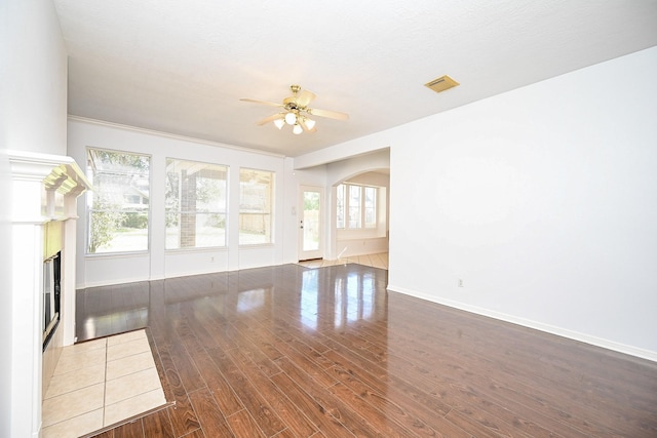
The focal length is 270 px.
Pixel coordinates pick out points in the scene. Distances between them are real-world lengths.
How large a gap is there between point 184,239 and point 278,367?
165 inches

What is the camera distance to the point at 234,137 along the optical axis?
211 inches

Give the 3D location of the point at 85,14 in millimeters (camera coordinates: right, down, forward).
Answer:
(-1931, -1625, 2158)

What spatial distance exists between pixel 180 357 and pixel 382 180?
789 centimetres

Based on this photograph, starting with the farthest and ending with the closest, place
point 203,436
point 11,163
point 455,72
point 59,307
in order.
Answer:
point 455,72 → point 59,307 → point 203,436 → point 11,163

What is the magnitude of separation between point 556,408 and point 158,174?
6112mm

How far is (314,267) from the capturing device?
6559 millimetres

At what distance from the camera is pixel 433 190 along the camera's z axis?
4109 mm

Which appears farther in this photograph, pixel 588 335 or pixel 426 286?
pixel 426 286

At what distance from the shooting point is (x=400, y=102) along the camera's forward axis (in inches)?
143

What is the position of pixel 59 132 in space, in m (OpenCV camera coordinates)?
(-2.40, -0.77, 2.42)

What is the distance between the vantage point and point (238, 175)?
6066 mm

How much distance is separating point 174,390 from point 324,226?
6.03 meters

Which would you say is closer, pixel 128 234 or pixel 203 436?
pixel 203 436

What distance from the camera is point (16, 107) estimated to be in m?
1.32

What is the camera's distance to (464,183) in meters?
3.76

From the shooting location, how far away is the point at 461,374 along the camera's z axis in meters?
2.18

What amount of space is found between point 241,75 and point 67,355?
3132 mm

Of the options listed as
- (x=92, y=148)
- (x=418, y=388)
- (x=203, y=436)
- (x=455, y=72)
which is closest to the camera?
(x=203, y=436)

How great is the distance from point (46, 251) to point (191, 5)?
6.61 feet

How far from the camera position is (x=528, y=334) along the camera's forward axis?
294cm

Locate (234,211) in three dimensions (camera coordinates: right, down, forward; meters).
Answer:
(-2.09, -0.16, 6.03)

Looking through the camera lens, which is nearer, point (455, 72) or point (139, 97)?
point (455, 72)
